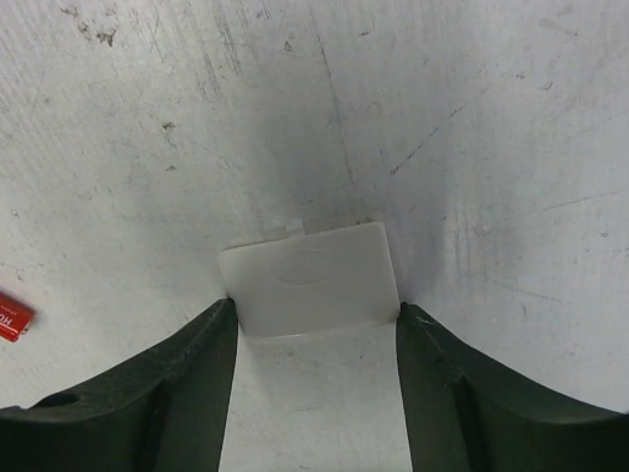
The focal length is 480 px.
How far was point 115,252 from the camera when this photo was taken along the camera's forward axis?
142mm

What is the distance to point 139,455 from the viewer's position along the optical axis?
0.070 m

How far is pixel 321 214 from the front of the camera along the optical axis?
0.433 ft

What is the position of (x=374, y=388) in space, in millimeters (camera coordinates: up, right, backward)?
(-53, 21, -166)

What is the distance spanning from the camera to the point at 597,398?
0.163 metres

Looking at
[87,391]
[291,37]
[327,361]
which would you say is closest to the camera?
[87,391]

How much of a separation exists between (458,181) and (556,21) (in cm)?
4.1

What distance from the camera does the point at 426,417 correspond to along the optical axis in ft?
0.339

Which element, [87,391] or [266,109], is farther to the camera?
[266,109]

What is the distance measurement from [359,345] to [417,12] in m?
0.098

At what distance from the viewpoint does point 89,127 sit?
0.123m

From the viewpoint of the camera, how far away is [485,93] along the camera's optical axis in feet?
0.372

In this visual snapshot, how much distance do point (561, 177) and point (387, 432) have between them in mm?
110

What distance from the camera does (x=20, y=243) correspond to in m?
0.142

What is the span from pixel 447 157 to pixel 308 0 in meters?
0.049

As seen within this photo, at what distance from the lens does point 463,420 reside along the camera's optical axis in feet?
0.254

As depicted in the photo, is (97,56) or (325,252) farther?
(325,252)

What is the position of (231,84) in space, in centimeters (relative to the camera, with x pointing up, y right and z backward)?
(3.6, -2.0, -11.6)

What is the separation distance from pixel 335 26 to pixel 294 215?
0.160 ft

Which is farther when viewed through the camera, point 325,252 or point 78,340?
point 78,340

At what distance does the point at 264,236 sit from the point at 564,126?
8.2 cm

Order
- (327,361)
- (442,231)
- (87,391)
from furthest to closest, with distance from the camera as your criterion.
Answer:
(327,361) > (442,231) > (87,391)

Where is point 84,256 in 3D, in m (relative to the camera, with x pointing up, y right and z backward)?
(-0.006, -0.068, -0.143)
